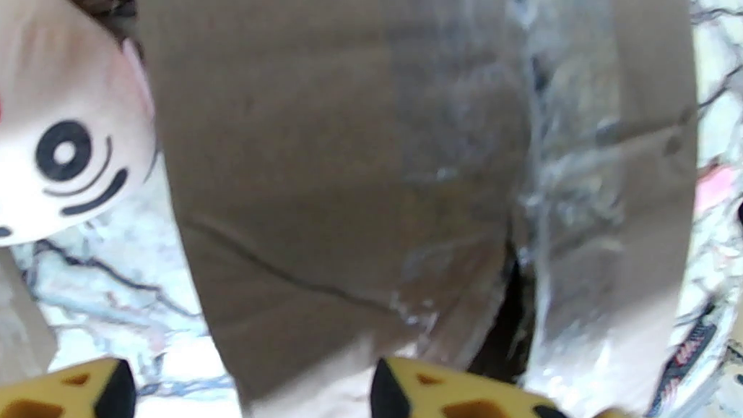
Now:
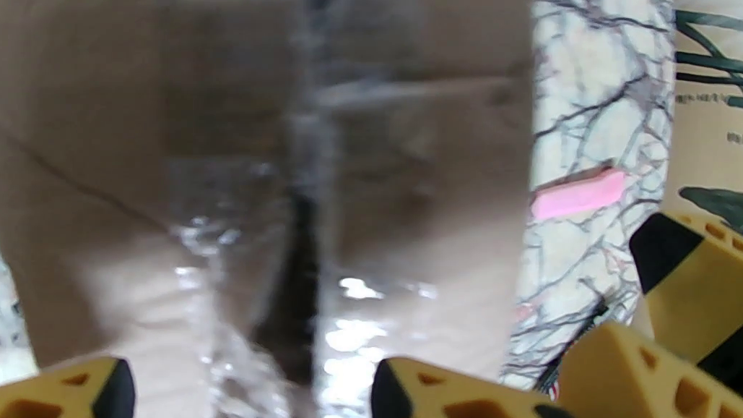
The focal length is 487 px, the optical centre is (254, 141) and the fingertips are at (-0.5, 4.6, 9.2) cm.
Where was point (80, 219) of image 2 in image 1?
[306, 316]
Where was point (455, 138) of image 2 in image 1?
[639, 192]
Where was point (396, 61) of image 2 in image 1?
[599, 129]
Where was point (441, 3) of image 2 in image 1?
[628, 65]
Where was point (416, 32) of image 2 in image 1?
[611, 98]
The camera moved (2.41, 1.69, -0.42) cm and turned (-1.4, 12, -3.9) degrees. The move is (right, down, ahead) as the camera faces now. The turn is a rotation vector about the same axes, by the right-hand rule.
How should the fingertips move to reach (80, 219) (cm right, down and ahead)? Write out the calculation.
In image 1: (306, 316)
Lens distortion: too large to triangulate
Depth ≈ 9.2 cm
Right of the camera ≈ -3.5 cm
Down from the camera ≈ 1.6 cm
From the fingertips = (right, down, depth) - fingertips = (-3.5, 1.6, 9.2) - (-0.5, 4.6, 9.2) = (-3.0, -3.0, 0.0) cm
Would the fingertips close on that exact spot? no
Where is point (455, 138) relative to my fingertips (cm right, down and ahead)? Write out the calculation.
In image 1: (639, 192)
Lens distortion: too large to triangulate
Depth ≈ 10.6 cm
Right of the camera ≈ 4.7 cm
Down from the camera ≈ -0.1 cm
From the fingertips = (right, down, depth) - fingertips = (4.7, -0.1, 10.6) - (-0.5, 4.6, 9.2) = (5.2, -4.7, 1.4) cm
Would the fingertips close on that exact spot? no
